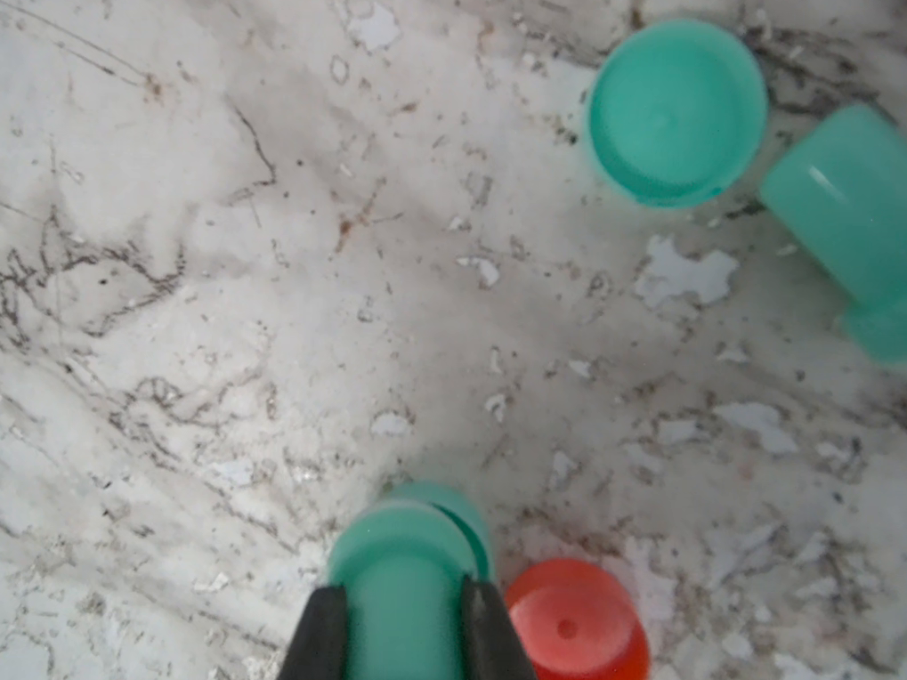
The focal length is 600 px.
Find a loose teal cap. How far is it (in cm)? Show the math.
Pixel: (676, 110)
Edges: (615, 51), (740, 176)
Span in the image = sqrt((740 - 615)^2 + (176 - 51)^2) = 177 px
Real span ≈ 2.7 cm
Depth = focal length * real span / span in the image = 600 * 2.7 / 177 = 9.2 cm
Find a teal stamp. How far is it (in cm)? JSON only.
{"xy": [396, 642], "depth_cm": 7.9}
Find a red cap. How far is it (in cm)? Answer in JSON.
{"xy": [574, 642], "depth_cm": 11.4}
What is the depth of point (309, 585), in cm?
12.3
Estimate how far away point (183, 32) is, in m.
0.11
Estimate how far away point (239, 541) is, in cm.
12.4
